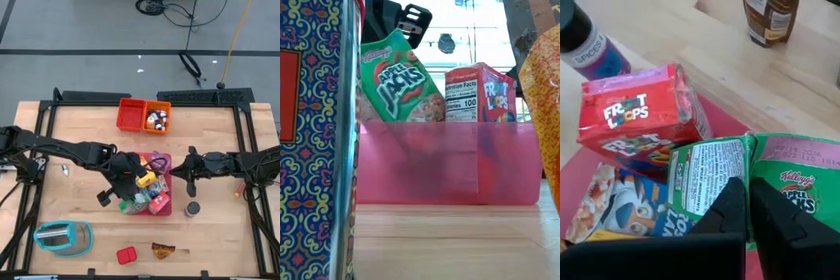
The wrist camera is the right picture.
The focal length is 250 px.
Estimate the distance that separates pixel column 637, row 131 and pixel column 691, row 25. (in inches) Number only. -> 8.7
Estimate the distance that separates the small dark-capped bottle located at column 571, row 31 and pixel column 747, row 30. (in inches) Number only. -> 7.4
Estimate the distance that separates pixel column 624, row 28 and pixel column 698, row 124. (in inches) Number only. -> 9.8
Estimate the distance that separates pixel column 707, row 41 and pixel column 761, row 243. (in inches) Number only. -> 10.9
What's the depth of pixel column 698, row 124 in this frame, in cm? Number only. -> 16.7
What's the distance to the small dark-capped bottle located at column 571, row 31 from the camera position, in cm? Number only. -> 22.0
